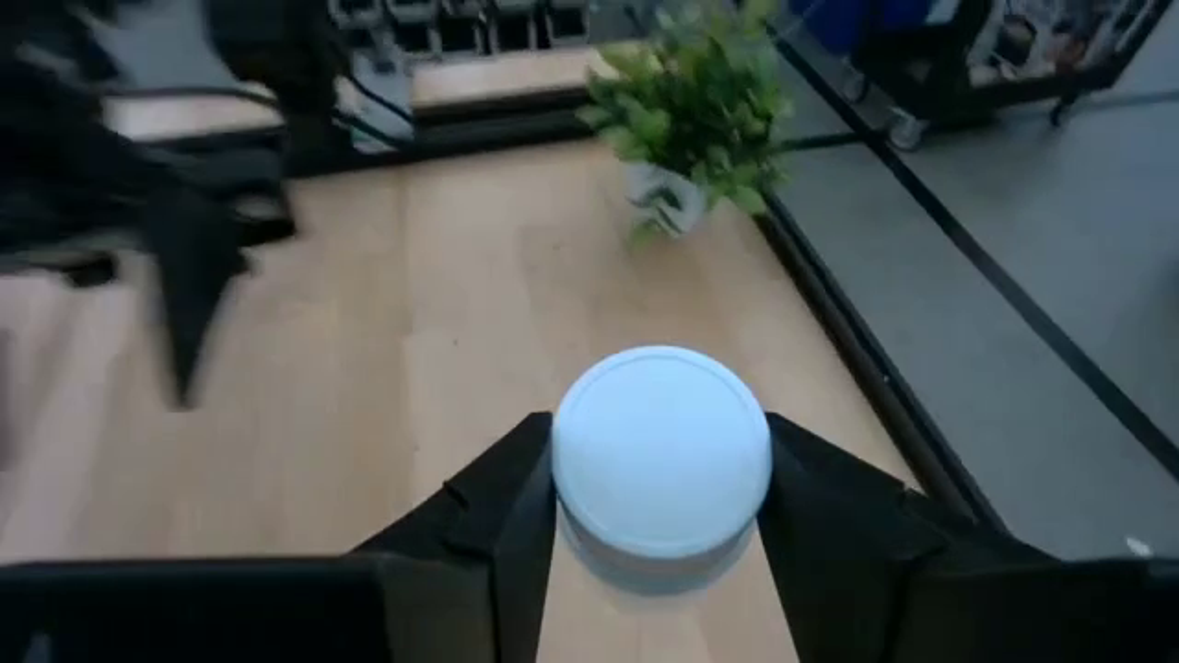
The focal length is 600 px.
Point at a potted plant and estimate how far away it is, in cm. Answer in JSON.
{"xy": [689, 109], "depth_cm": 40.6}
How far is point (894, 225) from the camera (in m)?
1.719
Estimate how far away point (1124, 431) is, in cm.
129.9
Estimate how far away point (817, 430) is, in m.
0.381
